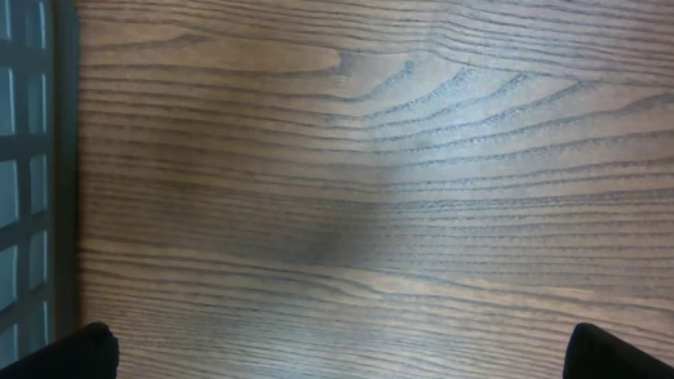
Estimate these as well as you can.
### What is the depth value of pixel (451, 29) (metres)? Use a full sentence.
The estimated depth of pixel (451, 29) from the camera is 0.230 m.

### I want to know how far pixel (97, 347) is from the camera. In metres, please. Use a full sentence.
Relative to the camera, pixel (97, 347) sits at a depth of 0.086 m.

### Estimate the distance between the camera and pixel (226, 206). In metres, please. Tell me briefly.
The camera's distance to pixel (226, 206) comes out to 0.244 m.

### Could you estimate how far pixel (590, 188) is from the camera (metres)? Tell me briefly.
Measured from the camera, pixel (590, 188) is 0.242 m away.

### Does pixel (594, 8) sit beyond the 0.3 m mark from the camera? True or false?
false

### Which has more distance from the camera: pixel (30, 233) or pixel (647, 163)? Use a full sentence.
Comparing pixel (30, 233) and pixel (647, 163), the more distant object is pixel (647, 163).

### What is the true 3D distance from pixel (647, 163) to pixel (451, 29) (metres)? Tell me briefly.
The Euclidean distance from pixel (647, 163) to pixel (451, 29) measures 0.137 m.

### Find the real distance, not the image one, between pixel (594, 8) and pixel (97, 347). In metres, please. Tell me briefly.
The 3D distance between pixel (594, 8) and pixel (97, 347) comes to 0.270 m.

